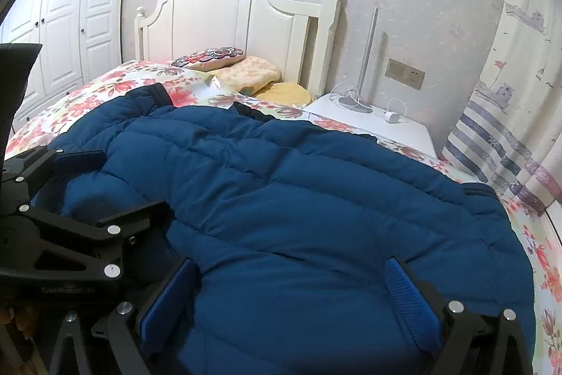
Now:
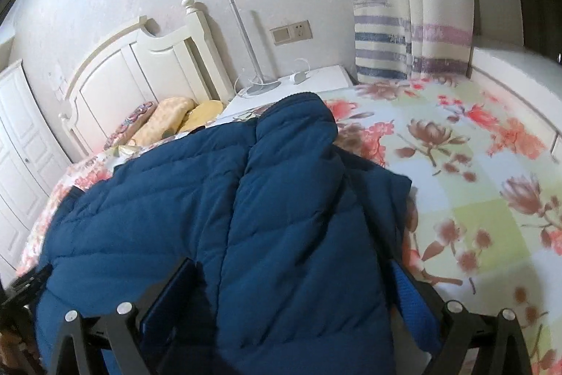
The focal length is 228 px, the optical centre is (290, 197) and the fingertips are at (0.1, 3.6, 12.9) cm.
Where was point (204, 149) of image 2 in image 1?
[434, 190]
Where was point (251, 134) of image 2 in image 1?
[466, 201]
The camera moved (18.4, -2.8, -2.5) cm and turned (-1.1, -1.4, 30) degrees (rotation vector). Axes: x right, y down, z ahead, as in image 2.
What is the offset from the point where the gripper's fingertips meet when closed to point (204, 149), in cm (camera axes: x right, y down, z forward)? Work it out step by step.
In image 1: (434, 190)
Lens distortion: too large to triangulate
Depth by eye ≈ 17.6 cm
Right of the camera ≈ -7.2 cm
Down from the camera ≈ -4.0 cm
From the fingertips = (right, down, depth) - fingertips = (-7.2, -4.0, 17.6) - (0.1, 3.6, 12.9) = (-7.3, -7.6, 4.7) cm
Would closing now pinch that exact spot? no
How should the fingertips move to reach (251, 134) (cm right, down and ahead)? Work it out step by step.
In image 1: (466, 201)
Lens distortion: too large to triangulate
Depth by eye ≈ 17.9 cm
Right of the camera ≈ -3.2 cm
Down from the camera ≈ -5.2 cm
From the fingertips = (right, down, depth) - fingertips = (-3.2, -5.2, 17.9) - (0.1, 3.6, 12.9) = (-3.3, -8.8, 5.0) cm
Would closing now pinch that exact spot? no
